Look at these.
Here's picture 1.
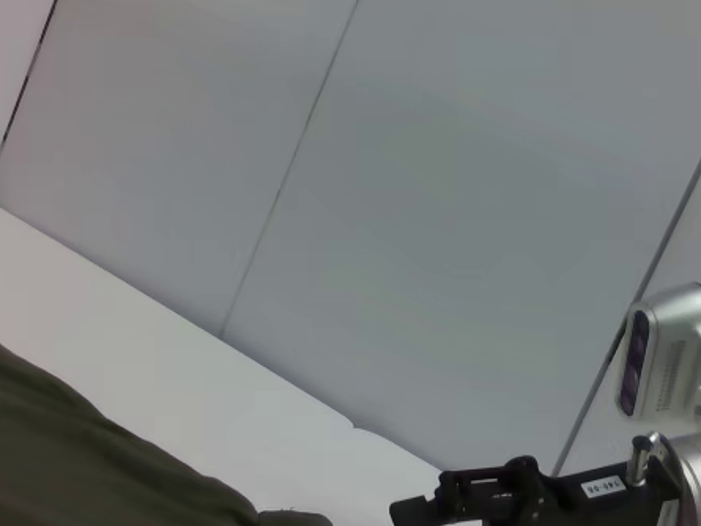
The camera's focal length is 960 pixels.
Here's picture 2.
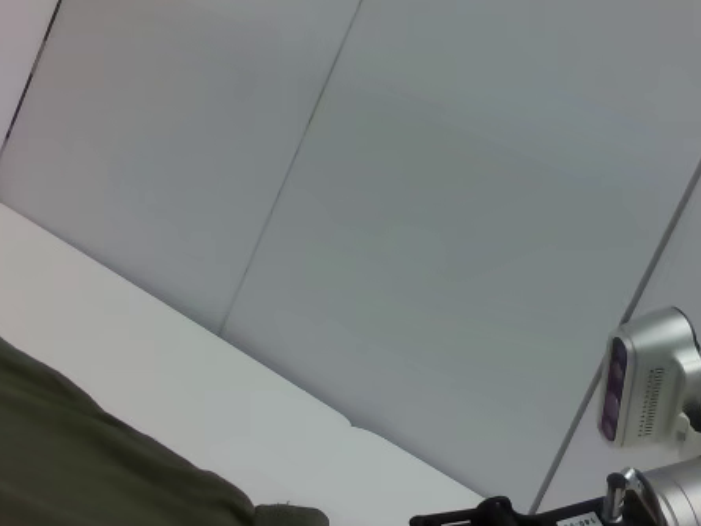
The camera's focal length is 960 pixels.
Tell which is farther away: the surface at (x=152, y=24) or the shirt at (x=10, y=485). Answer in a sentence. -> Of the surface at (x=152, y=24) and the shirt at (x=10, y=485), the more remote from the camera is the surface at (x=152, y=24).
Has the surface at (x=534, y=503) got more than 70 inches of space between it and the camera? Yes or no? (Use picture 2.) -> no
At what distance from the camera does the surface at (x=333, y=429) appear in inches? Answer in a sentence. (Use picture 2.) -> Measured from the camera, the surface at (x=333, y=429) is 35 inches away.
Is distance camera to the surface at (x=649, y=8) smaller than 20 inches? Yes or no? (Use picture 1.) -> no
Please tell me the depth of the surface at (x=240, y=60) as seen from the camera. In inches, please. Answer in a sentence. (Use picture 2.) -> The camera is separated from the surface at (x=240, y=60) by 41 inches.
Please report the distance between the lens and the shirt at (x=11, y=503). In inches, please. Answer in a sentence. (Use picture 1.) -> Measured from the camera, the shirt at (x=11, y=503) is 20 inches away.
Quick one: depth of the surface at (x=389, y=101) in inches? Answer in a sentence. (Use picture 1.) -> The estimated depth of the surface at (x=389, y=101) from the camera is 37 inches.
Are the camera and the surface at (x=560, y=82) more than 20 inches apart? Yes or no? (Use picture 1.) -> yes
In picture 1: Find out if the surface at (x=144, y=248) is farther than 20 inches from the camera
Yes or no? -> yes
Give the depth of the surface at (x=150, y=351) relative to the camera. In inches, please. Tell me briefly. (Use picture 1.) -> The surface at (x=150, y=351) is at a depth of 34 inches.
